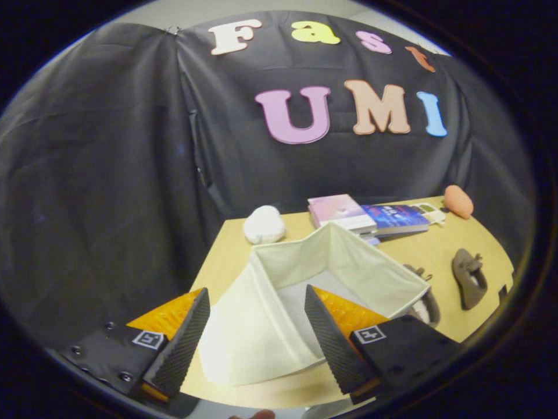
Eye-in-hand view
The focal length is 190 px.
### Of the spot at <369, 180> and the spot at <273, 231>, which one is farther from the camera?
The spot at <369, 180>.

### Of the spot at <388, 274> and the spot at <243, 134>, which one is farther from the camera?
The spot at <243, 134>.

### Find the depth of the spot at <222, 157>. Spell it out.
Eighty-three centimetres.

